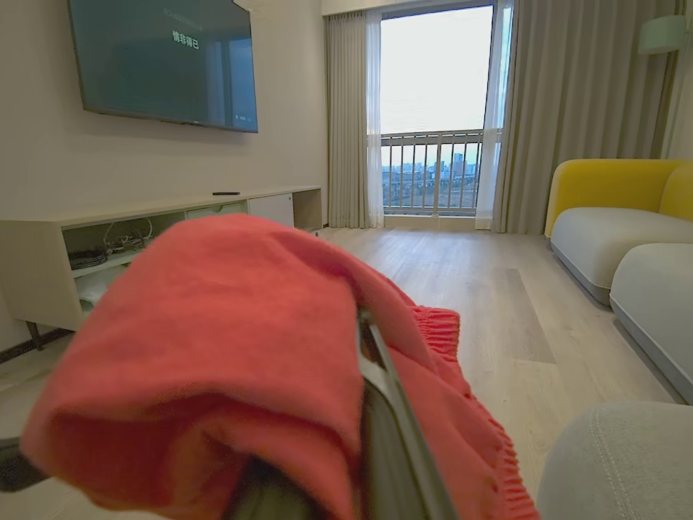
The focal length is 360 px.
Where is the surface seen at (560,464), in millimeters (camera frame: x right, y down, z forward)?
(274, 263, 460)

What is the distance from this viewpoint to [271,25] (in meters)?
2.708

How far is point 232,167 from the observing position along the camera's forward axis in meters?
2.427

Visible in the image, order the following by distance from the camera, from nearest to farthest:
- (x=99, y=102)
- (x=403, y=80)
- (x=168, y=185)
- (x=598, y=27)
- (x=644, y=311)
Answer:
(x=644, y=311) < (x=99, y=102) < (x=168, y=185) < (x=598, y=27) < (x=403, y=80)

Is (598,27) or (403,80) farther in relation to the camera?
(403,80)

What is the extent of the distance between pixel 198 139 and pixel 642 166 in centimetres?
278.0

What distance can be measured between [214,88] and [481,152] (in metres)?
2.668

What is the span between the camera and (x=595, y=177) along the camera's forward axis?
8.094 ft

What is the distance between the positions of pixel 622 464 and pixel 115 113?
6.206 feet

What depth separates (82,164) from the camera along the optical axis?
1.471 metres

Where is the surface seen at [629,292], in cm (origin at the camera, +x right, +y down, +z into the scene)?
(103.9, 11.9, 132.8)

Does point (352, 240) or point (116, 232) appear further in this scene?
point (352, 240)

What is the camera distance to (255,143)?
8.677 feet

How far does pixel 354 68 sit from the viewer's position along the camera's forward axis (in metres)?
3.660

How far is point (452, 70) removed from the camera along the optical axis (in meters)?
3.540

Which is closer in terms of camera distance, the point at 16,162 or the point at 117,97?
the point at 16,162

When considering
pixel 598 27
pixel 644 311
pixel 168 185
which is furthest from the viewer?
pixel 598 27

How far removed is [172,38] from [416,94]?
102.72 inches

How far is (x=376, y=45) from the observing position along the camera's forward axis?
143.15 inches

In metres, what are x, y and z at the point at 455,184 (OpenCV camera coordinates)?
(1.151, -0.797, 3.844)

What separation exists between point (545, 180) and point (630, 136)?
0.720 meters

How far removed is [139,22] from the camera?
5.070ft

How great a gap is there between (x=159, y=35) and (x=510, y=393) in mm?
2075
